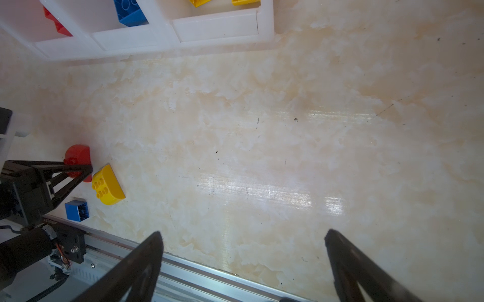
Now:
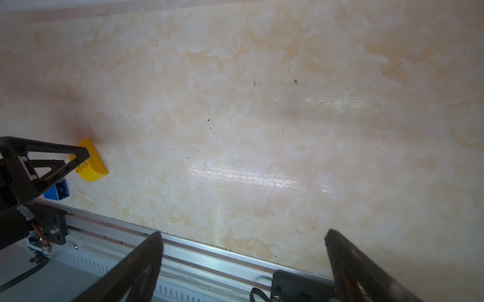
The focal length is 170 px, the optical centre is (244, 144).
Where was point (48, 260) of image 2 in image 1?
[67, 277]
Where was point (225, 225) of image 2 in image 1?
[233, 251]
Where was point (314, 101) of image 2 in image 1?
[313, 137]
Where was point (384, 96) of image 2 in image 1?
[379, 134]
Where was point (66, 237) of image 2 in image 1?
[84, 256]
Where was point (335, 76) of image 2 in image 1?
[332, 115]
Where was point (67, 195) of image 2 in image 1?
[87, 216]
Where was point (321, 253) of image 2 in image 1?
[326, 282]
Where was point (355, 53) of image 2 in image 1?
[350, 95]
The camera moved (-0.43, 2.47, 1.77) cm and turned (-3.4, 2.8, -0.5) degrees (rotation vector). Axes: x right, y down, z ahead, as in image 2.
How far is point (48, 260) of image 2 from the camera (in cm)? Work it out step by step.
In image 1: (67, 277)
Lens distortion: small, but non-square pixels can throw off triangulation
Estimated depth ≈ 37.6 cm
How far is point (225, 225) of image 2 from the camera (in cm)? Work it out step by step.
In image 1: (233, 251)
Lens distortion: small, but non-square pixels can throw off triangulation
Estimated depth ≈ 24.3 cm
